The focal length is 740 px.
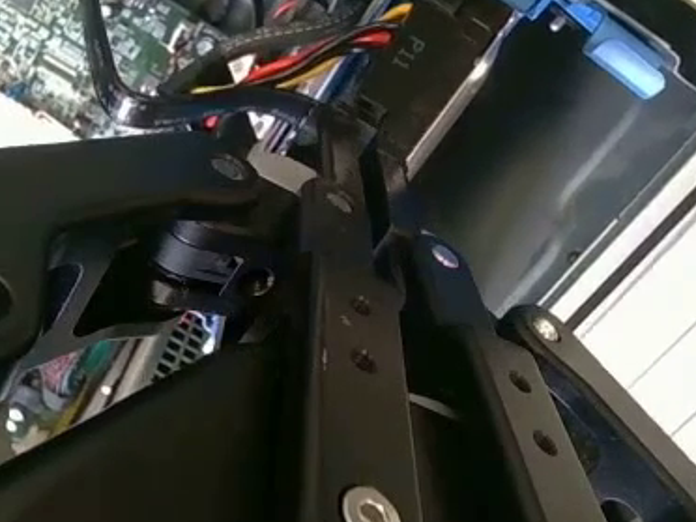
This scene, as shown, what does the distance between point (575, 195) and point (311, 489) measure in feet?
0.468

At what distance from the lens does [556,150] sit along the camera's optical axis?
206mm

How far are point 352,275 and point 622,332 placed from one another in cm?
30.0

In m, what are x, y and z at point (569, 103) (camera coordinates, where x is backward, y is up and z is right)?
(-0.206, 0.044, 0.062)

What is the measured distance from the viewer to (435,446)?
0.090m

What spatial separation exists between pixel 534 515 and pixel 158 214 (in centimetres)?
5.9

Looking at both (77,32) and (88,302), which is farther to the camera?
(77,32)

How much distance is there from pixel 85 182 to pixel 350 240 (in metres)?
0.038

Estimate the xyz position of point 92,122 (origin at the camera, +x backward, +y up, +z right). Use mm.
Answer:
(-306, 58, -108)

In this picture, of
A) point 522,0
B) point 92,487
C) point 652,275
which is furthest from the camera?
point 652,275

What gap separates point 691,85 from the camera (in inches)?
5.99

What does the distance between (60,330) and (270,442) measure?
0.036 meters

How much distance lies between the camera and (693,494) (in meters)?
0.097

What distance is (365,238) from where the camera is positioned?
0.366ft

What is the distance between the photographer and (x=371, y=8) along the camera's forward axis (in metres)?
0.157

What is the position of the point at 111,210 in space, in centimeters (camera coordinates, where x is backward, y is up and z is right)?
(-9.2, 0.6, -3.0)

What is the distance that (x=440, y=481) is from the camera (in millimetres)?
85

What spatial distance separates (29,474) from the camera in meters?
0.064

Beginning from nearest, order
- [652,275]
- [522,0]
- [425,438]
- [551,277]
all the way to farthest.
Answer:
[425,438], [522,0], [551,277], [652,275]

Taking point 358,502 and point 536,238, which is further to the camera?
point 536,238

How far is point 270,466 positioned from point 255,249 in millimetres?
41

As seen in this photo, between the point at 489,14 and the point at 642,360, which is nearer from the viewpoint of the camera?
the point at 489,14

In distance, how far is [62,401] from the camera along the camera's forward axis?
0.965 feet
